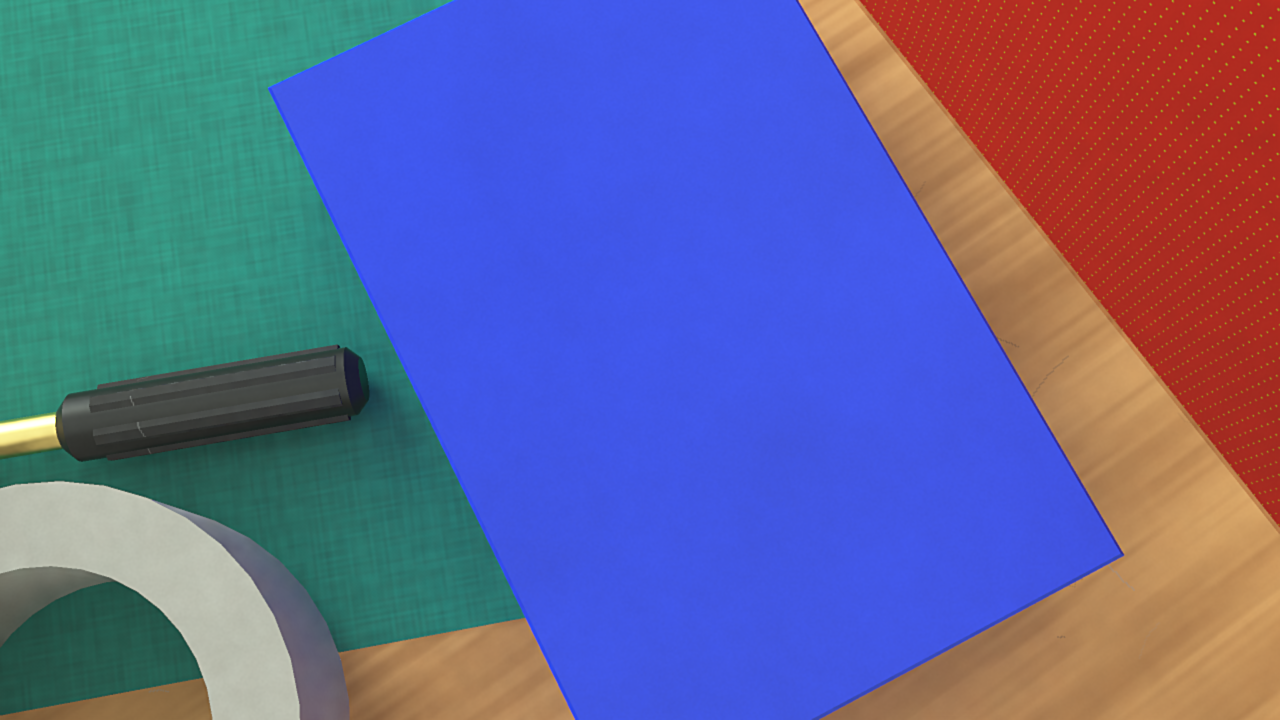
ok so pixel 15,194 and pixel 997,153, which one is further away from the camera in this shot pixel 997,153
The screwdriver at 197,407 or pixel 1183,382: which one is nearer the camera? screwdriver at 197,407
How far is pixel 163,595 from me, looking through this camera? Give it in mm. 294
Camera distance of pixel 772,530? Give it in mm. 288
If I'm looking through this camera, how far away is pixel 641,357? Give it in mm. 296
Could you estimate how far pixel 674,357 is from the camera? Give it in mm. 296
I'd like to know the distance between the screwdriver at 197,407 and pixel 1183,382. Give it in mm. 892
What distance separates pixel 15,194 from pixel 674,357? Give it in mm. 191
